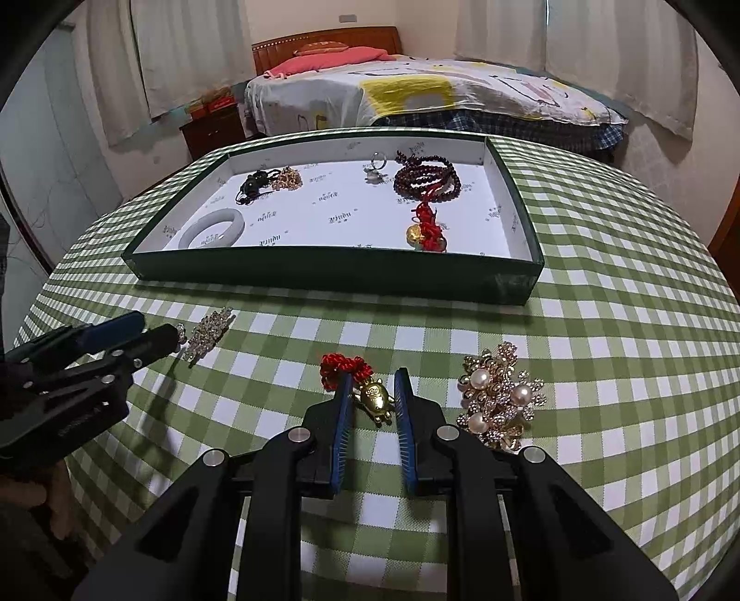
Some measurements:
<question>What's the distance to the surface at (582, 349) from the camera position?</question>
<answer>13.0 centimeters.</answer>
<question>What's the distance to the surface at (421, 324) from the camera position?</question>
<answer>15.2 centimeters.</answer>
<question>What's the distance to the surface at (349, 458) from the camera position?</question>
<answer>11.1 centimeters.</answer>
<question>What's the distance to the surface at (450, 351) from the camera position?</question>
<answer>14.0 centimeters.</answer>
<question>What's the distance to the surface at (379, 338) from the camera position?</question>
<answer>14.9 centimeters.</answer>
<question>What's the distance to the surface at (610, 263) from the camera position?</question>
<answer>16.9 centimeters.</answer>
